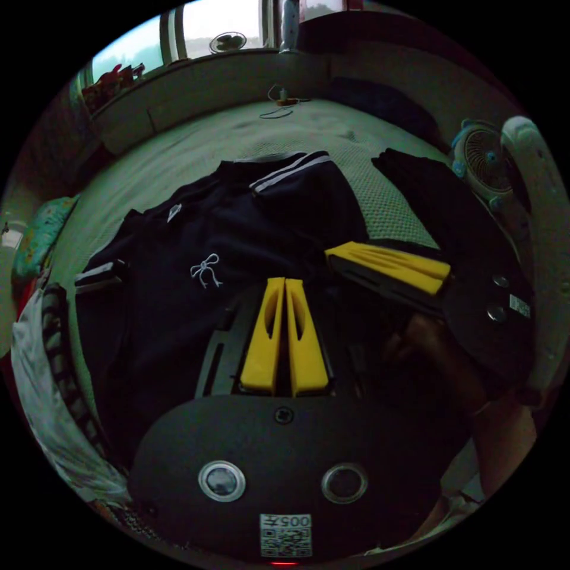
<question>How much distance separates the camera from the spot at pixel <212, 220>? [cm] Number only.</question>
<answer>21.6</answer>
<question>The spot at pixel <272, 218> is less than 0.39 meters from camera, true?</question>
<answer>Yes</answer>
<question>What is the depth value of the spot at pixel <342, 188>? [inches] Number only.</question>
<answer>8.1</answer>
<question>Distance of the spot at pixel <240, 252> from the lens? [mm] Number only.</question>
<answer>198</answer>
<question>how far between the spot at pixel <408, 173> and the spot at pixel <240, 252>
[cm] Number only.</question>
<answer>35.2</answer>
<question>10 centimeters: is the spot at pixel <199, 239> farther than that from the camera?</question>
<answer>Yes</answer>
